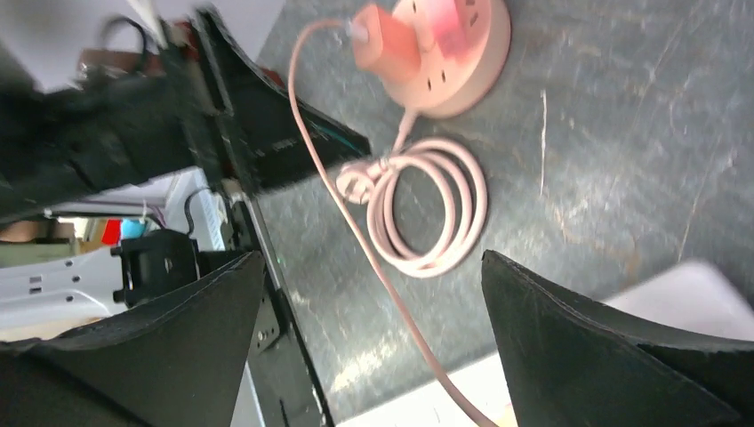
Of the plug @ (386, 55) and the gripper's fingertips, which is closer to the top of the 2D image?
the plug @ (386, 55)
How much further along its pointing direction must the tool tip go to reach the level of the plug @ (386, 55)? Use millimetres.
164 millimetres
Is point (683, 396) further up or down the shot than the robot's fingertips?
down
